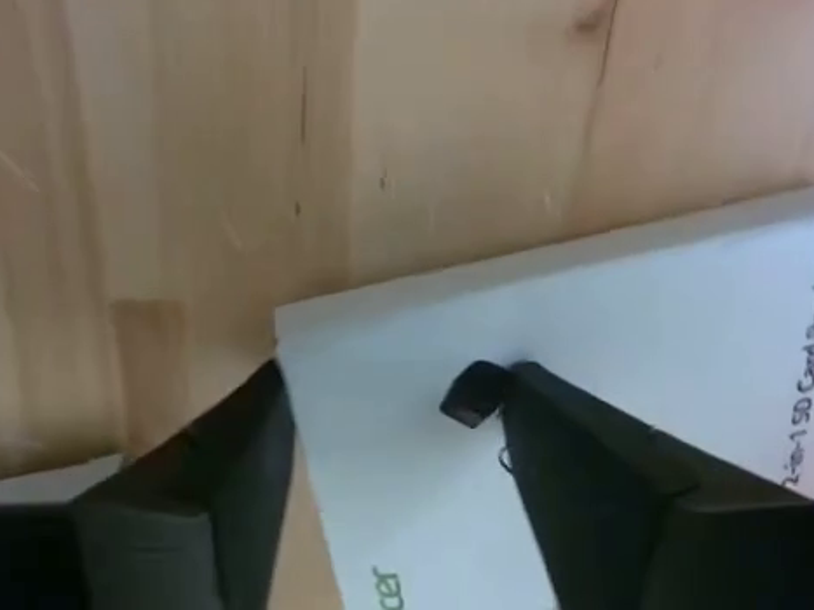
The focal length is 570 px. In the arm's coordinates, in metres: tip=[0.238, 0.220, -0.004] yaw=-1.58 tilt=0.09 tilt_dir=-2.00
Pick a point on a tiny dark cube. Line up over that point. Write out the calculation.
Tiny dark cube: pixel (469, 401)
Spot straight below the gripper: (411, 392)
Error right in the image ~ 0.009 m
Error up in the image ~ 0.004 m
Image right, in the arm's axes = (cos(yaw), sin(yaw)) = (cos(-1.58), sin(-1.58)) = (-0.009, -1.000)
Image up, in the arm's axes = (-sin(yaw), cos(yaw)) = (1.000, -0.009)
Move = error right * image right + error up * image up = 0.009 * (-0.009, -1.000) + 0.004 * (1.000, -0.009) = (0.004, -0.009) m
New position = tip + move = (0.238, 0.220) + (0.004, -0.009) = (0.242, 0.211) m
Distance to move = sqrt(0.004**2 + (-0.009)**2) = 0.010 m
Lined up to begin with (within 0.02 m)? 0.010 < 0.02, so yes
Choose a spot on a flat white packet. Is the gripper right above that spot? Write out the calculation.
Flat white packet: pixel (621, 347)
Spot straight below the gripper: (411, 392)
Error right in the image ~ 0.037 m
Error up in the image ~ 0.011 m
Image right, in the arm's axes = (cos(yaw), sin(yaw)) = (cos(-1.58), sin(-1.58)) = (-0.009, -1.000)
Image up, in the arm's axes = (-sin(yaw), cos(yaw)) = (1.000, -0.009)
Move = error right * image right + error up * image up = 0.037 * (-0.009, -1.000) + 0.011 * (1.000, -0.009) = (0.011, -0.037) m
New position = tip + move = (0.238, 0.220) + (0.011, -0.037) = (0.249, 0.183) m
Distance to move = sqrt(0.011**2 + (-0.037)**2) = 0.039 m
Lined up (within 0.02 m)? 0.039 >= 0.02, so no
